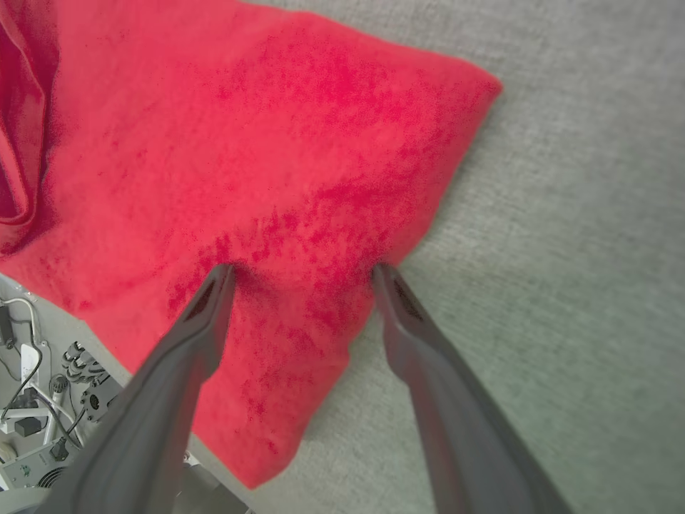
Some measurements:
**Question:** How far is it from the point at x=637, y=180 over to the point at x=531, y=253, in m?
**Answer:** 0.032 m.

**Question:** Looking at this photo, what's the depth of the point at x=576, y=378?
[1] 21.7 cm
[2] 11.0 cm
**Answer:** [2] 11.0 cm

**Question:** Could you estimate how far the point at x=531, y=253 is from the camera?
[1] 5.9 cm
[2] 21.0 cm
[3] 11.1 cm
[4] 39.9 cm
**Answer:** [3] 11.1 cm

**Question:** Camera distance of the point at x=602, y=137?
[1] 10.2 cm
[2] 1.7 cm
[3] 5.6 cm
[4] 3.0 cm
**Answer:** [1] 10.2 cm

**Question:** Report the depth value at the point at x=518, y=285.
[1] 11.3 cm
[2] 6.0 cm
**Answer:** [1] 11.3 cm

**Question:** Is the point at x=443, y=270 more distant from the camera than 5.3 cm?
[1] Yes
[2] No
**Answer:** [1] Yes

